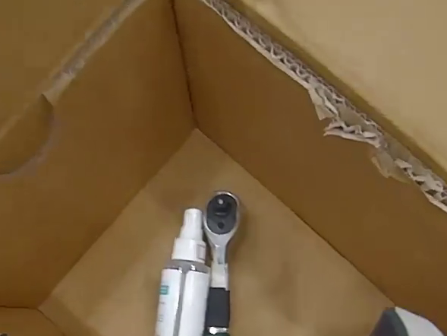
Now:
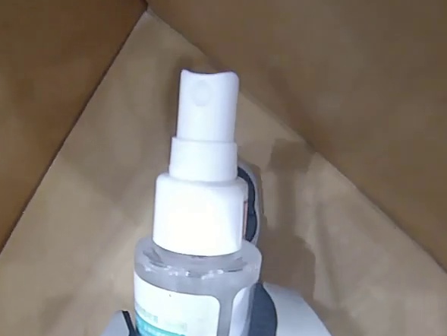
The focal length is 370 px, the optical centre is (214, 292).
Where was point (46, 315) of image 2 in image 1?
[117, 277]
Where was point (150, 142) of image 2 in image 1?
[189, 189]
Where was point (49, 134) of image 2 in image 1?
[141, 180]
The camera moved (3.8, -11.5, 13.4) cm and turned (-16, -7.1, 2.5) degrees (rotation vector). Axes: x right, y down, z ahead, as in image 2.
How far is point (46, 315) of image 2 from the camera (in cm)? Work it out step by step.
In image 1: (117, 277)
Lens distortion: small
Without the rotation = (117, 277) rotated by (16, 7.1, -2.5) degrees = (158, 175)
Disparity in y = 175 - 315 = -140 px
Pixels from centre = 175 - 292 = -117 px
Depth = (focal length × move down - pixels from centre × move ahead) / disparity = (370 × (-11.5) - (-117) × 13.4) / (-140) = (-4255 - (-1567.8)) / (-140) = -2687.2 / (-140) = 19.2 cm
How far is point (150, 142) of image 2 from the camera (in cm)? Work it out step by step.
In image 1: (189, 189)
Lens distortion: small
Without the rotation = (189, 189) rotated by (16, 7.1, -2.5) degrees = (227, 65)
Disparity in x = 227 - 150 = 77 px
Pixels from centre = 227 - 214 = 13 px
Depth = (focal length × move right - pixels from centre × move ahead) / disparity = (370 × 3.8 - 13 × 13.4) / 77 = (1406 - 174.2) / 77 = 1231.8 / 77 = 16.0 cm
